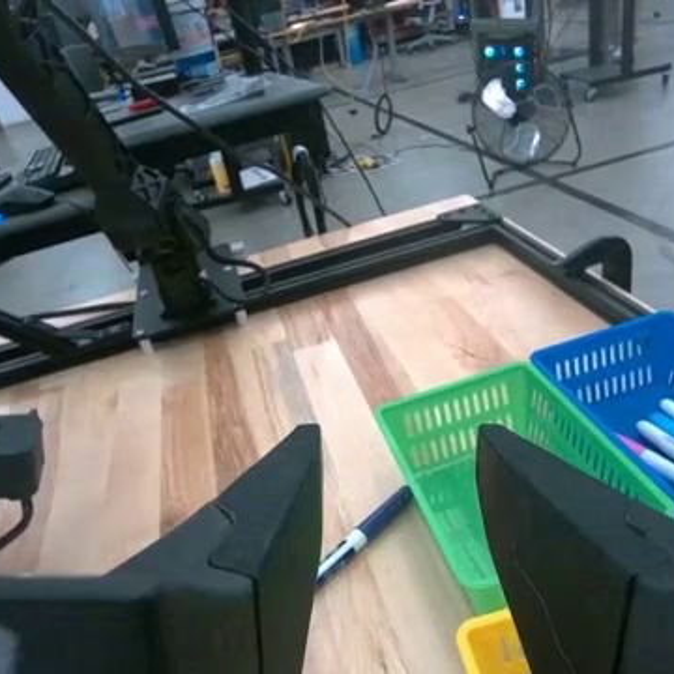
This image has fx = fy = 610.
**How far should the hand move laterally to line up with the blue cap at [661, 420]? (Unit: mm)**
206 mm right.

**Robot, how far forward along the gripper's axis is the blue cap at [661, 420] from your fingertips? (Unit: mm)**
Approximately 269 mm.

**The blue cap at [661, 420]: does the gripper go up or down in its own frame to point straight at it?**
Down.

